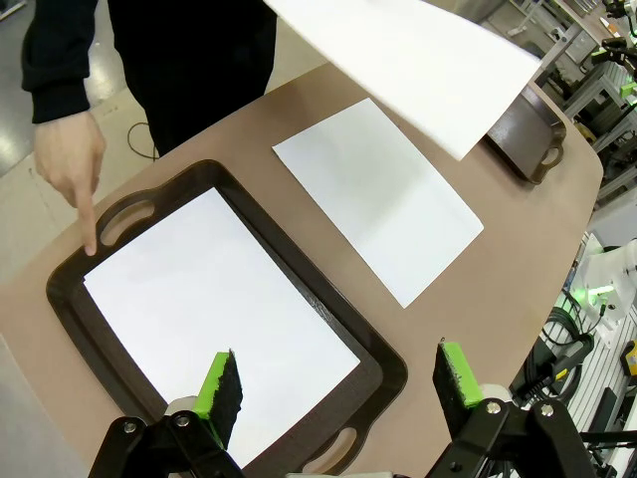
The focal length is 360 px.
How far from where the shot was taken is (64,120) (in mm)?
286

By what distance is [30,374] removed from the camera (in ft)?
1.075

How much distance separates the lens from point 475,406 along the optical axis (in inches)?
3.79

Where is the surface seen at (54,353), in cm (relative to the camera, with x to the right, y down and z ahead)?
(-33.4, 12.2, 34.7)

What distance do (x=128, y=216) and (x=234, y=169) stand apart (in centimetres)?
15.9

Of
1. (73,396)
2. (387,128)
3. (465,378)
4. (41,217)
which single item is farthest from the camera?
(41,217)

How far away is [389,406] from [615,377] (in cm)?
80.5

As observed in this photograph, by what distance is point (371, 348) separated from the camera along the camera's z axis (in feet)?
1.455

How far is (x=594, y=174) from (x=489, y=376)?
634 mm

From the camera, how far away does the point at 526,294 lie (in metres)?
0.541

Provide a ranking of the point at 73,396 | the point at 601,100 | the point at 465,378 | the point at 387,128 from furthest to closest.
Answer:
the point at 601,100 → the point at 387,128 → the point at 73,396 → the point at 465,378

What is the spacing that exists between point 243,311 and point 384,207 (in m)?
0.252

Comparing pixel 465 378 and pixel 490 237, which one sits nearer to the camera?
pixel 465 378

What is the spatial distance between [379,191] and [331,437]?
0.350m

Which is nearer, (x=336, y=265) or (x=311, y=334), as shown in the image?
(x=311, y=334)

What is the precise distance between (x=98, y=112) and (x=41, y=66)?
1.513 metres

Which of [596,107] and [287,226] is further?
[596,107]

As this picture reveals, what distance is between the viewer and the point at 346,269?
0.476 metres

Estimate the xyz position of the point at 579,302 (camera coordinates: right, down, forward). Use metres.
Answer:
(0.648, 0.119, 0.740)

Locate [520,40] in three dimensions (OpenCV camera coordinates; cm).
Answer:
(179.0, -194.9, 250.0)

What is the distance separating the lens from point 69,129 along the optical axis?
28.9cm

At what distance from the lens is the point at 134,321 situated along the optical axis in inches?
15.24

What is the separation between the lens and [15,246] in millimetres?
1157
